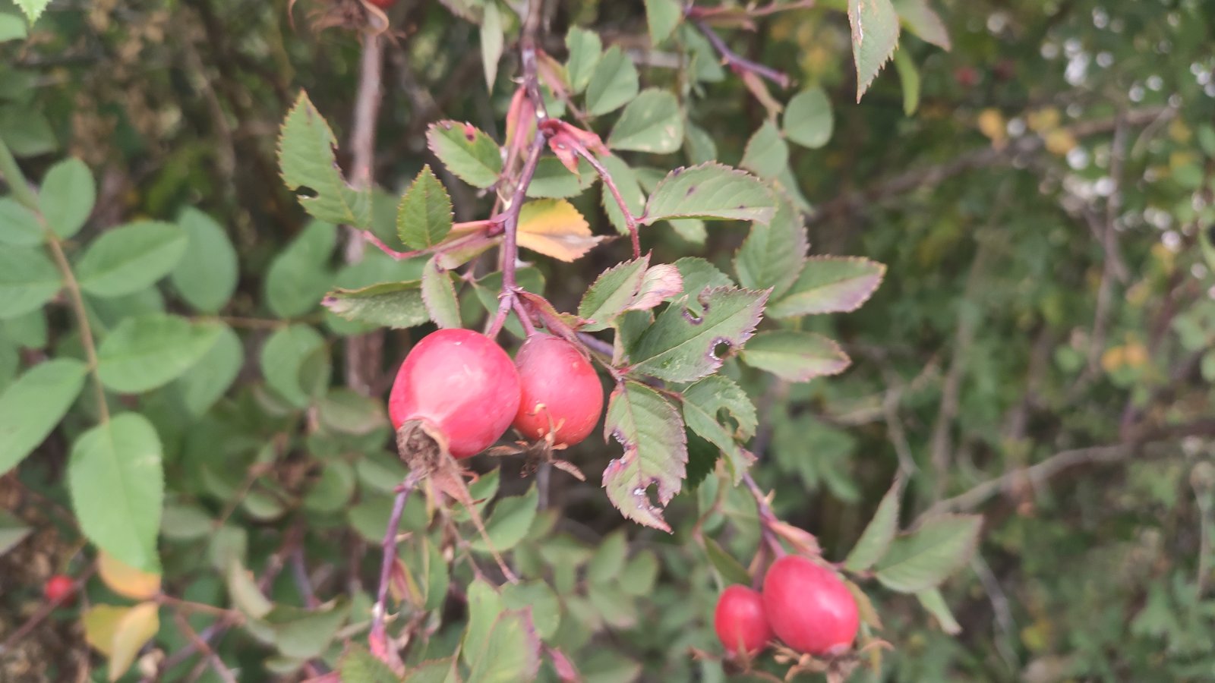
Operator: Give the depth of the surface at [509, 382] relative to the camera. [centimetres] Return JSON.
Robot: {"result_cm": 12.5}
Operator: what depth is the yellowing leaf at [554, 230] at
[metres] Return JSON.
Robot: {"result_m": 0.155}
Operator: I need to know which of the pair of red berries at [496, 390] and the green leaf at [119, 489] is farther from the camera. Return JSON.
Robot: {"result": "green leaf"}
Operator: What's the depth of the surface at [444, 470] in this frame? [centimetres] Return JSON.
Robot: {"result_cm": 13.3}
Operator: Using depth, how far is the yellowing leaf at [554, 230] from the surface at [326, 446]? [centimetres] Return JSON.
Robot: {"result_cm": 11.4}
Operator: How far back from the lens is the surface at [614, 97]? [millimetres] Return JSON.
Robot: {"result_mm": 184}
